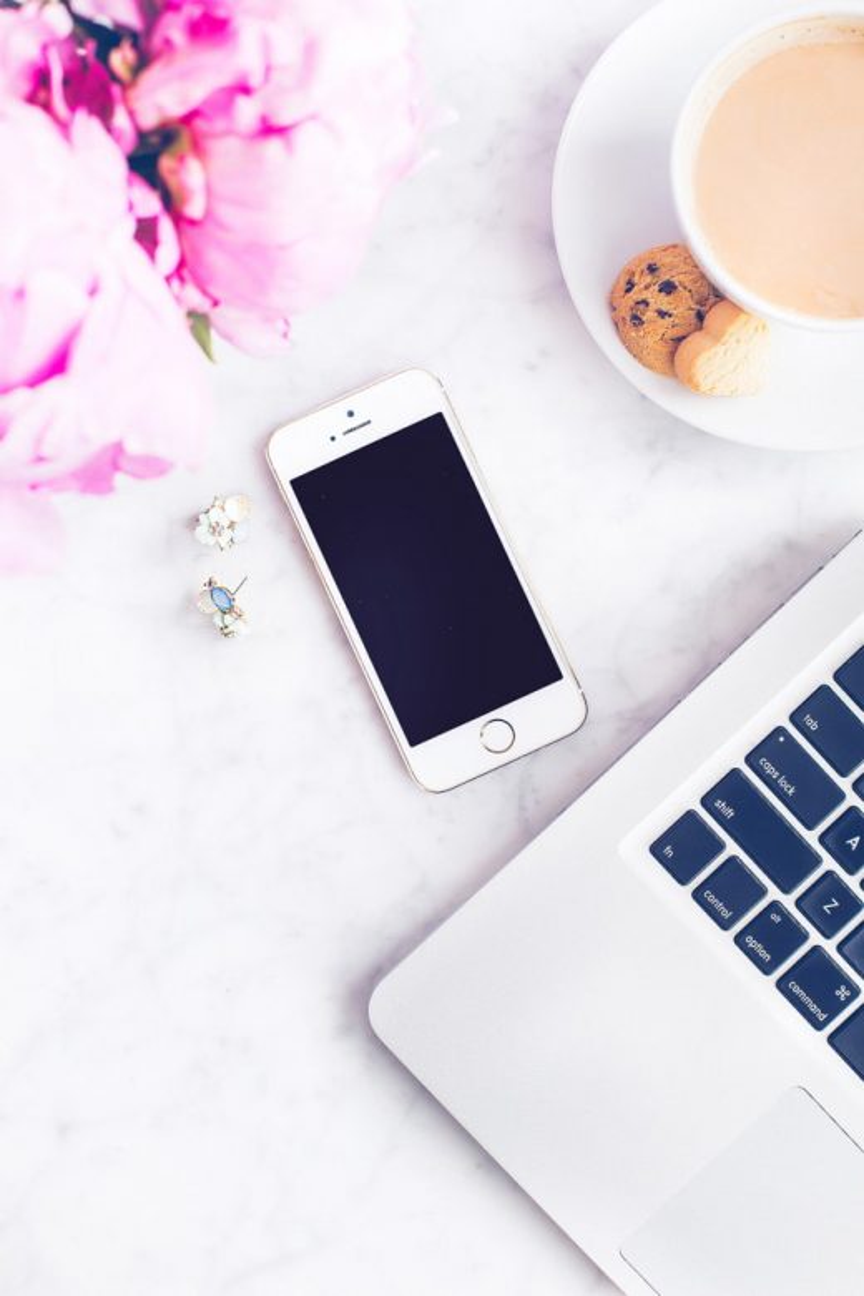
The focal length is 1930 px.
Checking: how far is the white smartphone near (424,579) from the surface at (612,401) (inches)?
3.2 in
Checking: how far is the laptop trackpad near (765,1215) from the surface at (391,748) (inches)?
7.2 in
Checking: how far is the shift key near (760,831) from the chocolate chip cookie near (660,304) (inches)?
6.2 in
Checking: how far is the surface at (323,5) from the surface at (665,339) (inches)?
7.5 in
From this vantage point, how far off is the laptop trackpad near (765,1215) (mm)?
581 mm
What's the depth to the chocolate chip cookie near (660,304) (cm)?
55.9 cm
